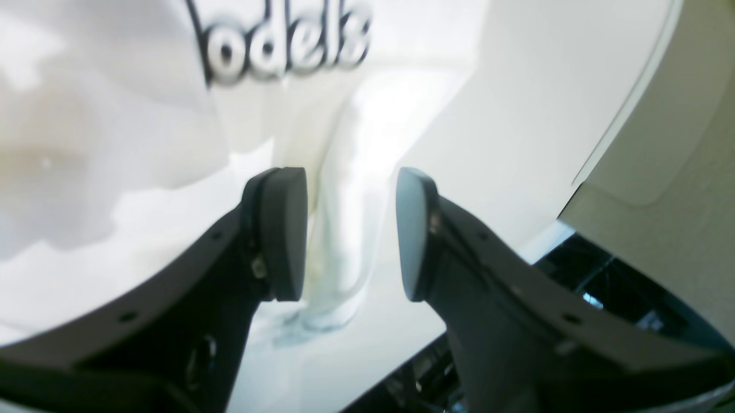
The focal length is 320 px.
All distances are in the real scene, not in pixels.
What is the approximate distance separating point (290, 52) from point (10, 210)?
4.34 inches

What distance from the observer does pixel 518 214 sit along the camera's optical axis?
0.423 m

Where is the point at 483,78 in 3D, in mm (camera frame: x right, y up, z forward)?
(75, 85, 207)

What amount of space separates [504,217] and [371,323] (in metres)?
0.213

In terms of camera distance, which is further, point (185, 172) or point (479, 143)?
point (479, 143)

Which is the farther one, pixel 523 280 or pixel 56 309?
pixel 56 309

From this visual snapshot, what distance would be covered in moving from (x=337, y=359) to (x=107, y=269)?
0.323m

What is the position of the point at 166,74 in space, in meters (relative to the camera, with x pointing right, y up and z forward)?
(-0.068, 0.045, 0.106)

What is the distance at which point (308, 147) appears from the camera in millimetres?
158

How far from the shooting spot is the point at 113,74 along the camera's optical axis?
0.097 m

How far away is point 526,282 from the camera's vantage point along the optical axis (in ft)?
0.208

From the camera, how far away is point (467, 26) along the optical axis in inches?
6.77

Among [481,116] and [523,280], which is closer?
[523,280]

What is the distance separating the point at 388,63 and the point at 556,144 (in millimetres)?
284

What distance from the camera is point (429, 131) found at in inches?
8.22

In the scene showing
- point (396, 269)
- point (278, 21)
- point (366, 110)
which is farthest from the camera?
point (396, 269)

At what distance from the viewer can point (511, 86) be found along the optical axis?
0.233 metres

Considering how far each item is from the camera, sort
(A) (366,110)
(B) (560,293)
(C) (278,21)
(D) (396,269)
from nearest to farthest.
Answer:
(B) (560,293) < (C) (278,21) < (A) (366,110) < (D) (396,269)

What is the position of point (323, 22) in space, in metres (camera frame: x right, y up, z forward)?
(-0.018, 0.075, 0.128)

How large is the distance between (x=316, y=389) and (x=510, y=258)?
44.3 cm

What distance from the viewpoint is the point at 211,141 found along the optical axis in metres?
0.127

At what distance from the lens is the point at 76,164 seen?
0.105 m
